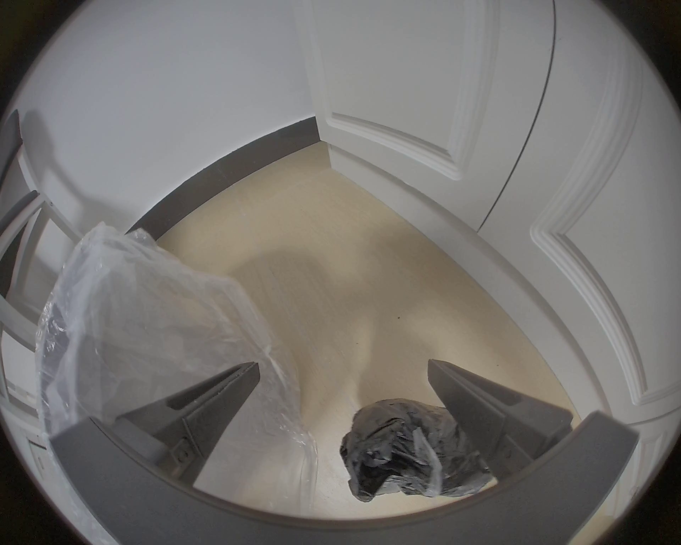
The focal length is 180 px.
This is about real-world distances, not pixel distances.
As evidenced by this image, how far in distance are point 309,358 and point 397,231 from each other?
0.860 feet

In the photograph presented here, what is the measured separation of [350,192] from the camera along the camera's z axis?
15.89 inches

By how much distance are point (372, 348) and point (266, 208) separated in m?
0.384

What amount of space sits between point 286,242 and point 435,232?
10.83 inches

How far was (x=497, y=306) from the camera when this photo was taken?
0.774 feet

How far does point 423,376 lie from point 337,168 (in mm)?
486

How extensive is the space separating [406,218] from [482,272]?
6.60 inches

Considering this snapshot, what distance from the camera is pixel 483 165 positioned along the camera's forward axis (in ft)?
0.467

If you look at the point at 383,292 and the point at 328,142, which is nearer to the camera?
the point at 383,292

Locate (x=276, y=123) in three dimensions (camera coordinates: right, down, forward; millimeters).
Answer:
(-199, -460, 451)

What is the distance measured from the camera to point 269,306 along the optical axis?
0.940 ft

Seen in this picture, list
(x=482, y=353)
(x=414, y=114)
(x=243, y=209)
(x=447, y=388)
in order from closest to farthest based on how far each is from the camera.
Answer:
1. (x=447, y=388)
2. (x=414, y=114)
3. (x=482, y=353)
4. (x=243, y=209)

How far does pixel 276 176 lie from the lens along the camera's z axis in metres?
0.485

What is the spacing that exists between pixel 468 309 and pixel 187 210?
0.760 meters

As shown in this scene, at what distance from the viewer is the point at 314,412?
0.668ft

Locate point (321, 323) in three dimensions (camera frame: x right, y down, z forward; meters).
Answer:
(-0.028, 0.074, 0.264)

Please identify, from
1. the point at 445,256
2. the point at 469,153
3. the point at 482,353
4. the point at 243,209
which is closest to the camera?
the point at 469,153

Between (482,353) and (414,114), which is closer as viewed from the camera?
(414,114)

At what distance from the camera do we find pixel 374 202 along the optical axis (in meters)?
0.377

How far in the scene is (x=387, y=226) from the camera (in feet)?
1.115

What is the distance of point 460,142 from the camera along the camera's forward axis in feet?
0.485

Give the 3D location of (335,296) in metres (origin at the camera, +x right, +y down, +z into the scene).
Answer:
(-0.007, 0.036, 0.282)

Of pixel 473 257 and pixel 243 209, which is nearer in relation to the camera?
pixel 473 257
